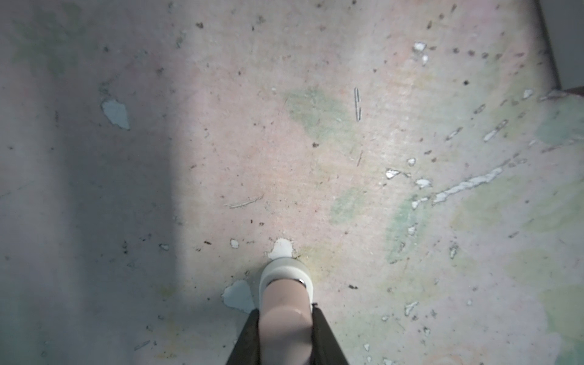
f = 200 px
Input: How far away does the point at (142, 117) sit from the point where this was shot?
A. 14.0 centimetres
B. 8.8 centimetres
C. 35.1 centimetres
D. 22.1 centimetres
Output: B.
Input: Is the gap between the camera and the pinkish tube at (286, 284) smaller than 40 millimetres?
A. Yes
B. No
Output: B.
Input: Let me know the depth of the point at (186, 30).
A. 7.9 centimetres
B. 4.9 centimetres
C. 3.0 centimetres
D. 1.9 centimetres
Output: A.
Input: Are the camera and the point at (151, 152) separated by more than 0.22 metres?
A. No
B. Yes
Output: A.
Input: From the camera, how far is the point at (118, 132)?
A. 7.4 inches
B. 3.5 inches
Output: B.
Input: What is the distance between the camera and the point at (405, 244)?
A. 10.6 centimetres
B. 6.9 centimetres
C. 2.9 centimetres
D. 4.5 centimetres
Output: A.
